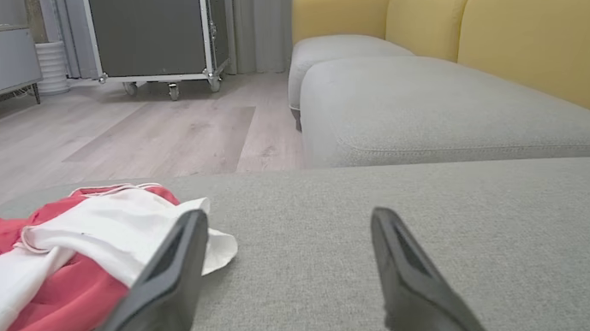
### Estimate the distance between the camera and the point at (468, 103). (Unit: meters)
0.82 m

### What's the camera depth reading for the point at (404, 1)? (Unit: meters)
2.39 m

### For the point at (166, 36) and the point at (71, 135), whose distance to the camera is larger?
The point at (166, 36)

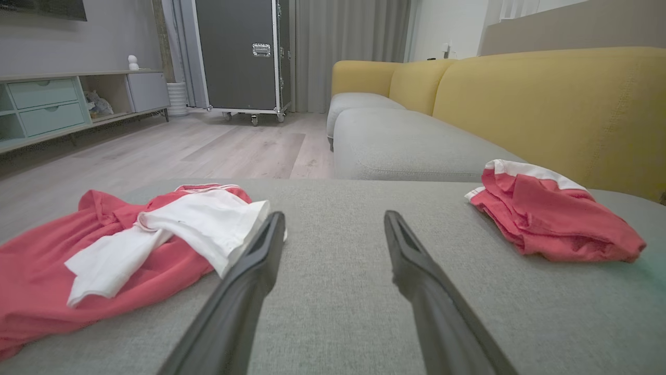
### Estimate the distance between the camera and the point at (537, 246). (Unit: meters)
0.26 m

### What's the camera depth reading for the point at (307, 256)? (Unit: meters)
0.26 m

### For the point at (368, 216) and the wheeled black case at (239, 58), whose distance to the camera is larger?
The wheeled black case at (239, 58)

